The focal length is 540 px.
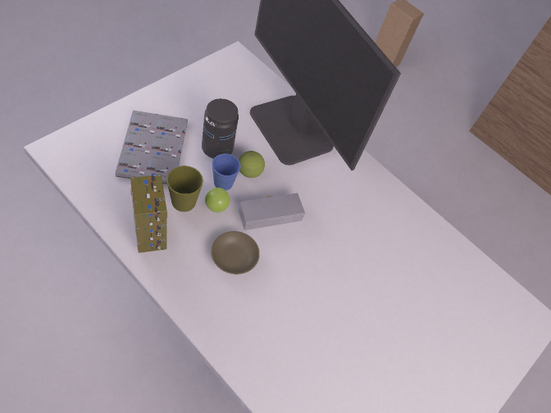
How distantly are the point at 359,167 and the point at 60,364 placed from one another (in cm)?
114.6

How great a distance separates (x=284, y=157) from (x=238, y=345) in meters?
0.53

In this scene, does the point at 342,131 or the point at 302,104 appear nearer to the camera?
the point at 342,131

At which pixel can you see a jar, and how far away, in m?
(220, 127), 1.305 m

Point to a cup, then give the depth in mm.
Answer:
(184, 184), 1316 mm

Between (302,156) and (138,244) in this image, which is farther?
(302,156)

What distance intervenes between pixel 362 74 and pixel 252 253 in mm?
474

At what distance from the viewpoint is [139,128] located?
141.1cm

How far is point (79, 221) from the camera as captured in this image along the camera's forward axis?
203.4cm

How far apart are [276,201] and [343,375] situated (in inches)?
17.12

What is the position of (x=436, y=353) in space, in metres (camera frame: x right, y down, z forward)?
(0.363, 0.332, 1.221)

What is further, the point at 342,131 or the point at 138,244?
the point at 342,131

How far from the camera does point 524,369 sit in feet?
4.05

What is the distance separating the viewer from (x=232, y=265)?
1.25m

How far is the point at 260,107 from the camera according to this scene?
1.53m

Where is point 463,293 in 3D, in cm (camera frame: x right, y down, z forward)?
(45.9, 21.3, 131.9)

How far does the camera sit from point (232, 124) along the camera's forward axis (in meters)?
1.31

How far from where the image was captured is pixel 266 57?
2708 millimetres

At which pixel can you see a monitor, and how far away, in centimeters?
(323, 79), 127.9 centimeters

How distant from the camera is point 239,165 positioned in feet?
4.34
